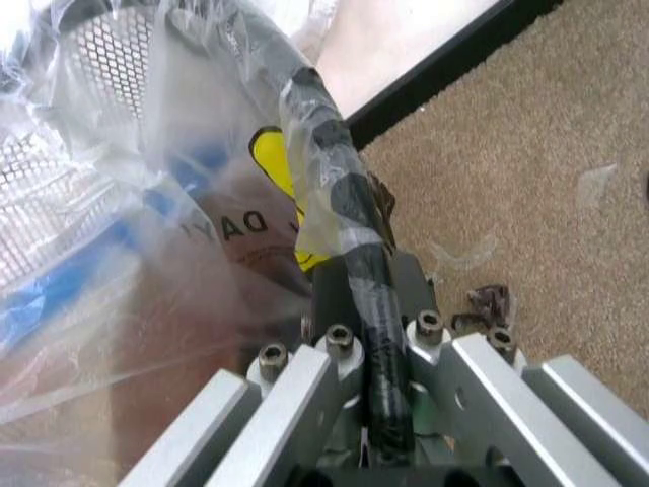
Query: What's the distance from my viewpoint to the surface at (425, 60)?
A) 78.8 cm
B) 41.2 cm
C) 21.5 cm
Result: B
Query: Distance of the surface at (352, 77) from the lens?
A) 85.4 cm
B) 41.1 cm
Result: B
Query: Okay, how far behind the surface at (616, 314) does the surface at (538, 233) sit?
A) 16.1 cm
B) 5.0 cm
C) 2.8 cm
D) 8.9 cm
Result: B
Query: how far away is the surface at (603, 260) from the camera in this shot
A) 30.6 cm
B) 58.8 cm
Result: A
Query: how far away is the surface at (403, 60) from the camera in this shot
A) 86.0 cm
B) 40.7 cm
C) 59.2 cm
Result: B
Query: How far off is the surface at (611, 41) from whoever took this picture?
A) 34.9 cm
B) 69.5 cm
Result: A
